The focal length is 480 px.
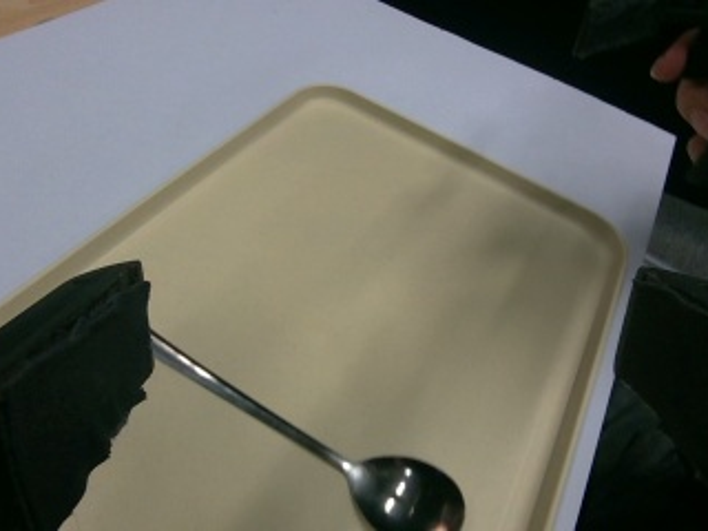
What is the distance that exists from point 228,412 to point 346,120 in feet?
0.805

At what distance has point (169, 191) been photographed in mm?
291

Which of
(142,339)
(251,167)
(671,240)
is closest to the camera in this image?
(142,339)

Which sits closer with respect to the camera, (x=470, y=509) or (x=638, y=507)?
(x=470, y=509)

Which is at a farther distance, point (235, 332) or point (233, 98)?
point (233, 98)

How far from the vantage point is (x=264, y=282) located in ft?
0.895

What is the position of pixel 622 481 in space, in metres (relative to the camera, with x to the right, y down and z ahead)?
(0.158, 0.127, 0.286)

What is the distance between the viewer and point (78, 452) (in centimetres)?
6.6

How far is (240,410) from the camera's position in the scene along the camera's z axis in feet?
0.742

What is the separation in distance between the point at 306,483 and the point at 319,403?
3.8cm

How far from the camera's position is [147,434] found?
211mm

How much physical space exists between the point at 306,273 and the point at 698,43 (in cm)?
22.1

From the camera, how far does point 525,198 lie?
0.358m

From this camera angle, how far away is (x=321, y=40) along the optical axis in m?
0.453

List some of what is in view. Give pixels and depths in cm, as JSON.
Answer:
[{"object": "spoon", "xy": [253, 408], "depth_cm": 22.8}, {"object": "tray", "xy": [401, 244], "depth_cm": 31.0}]

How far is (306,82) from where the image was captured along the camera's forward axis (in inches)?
15.96

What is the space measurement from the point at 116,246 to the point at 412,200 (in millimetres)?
192

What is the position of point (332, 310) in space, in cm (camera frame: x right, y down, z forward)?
(-1.2, 2.5, 27.0)
